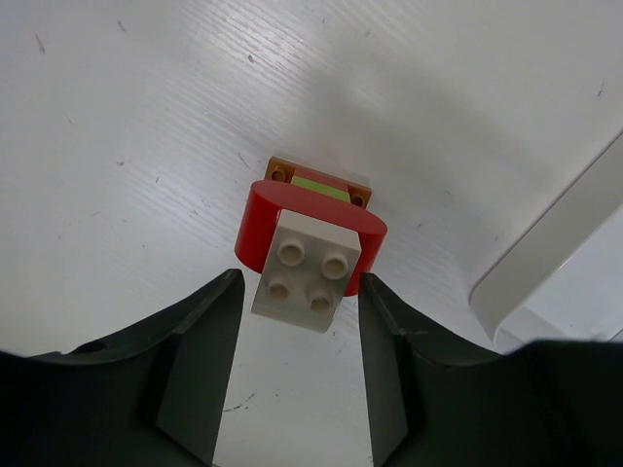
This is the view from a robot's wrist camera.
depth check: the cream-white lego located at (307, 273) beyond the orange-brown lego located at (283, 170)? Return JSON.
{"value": false}
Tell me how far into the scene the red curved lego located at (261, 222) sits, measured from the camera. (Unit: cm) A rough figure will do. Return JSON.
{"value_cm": 15}
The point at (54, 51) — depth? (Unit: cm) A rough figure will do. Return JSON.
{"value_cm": 21}
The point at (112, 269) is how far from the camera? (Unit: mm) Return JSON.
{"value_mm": 262}
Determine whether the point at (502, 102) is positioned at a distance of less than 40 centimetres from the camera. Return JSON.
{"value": true}
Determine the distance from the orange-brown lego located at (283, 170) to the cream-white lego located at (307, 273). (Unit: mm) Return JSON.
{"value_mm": 102}
